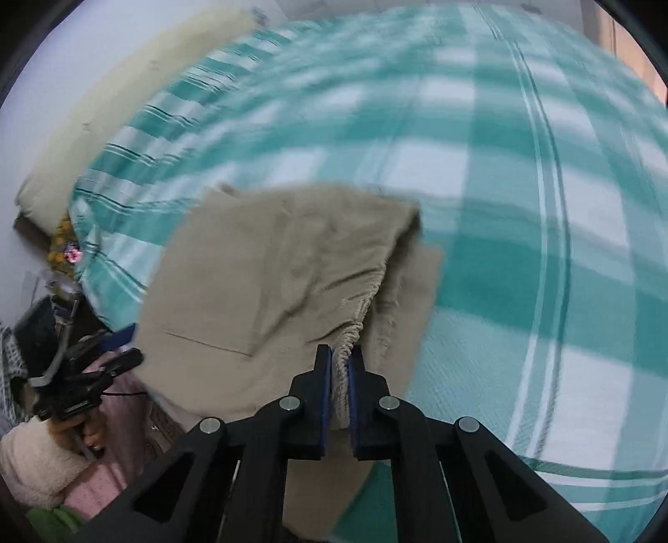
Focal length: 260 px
Does the spot at pixel (316, 232) lie beyond 32 centimeters of the camera? -> Nope.
Find the distance between the spot at pixel (501, 267) and the camera. (in cm) -> 15.7 centimeters.
Checking: how far is the spot at pixel (151, 156) from the spot at pixel (444, 268)? (in cm) -> 87.6 centimeters.
If you measured from the camera, how much farther would the spot at pixel (378, 72) be than the spot at pixel (444, 268)? (in cm) -> 16.2 centimeters.
Distance of the spot at pixel (151, 156) from the lens? (in cm) -> 57.6 centimeters.
Estimate the camera's range to the spot at pixel (535, 178). (in cm) -> 17.0 centimeters.
Tell me if the spot at pixel (340, 225) is beyond 20 centimeters from the camera. -> Nope.
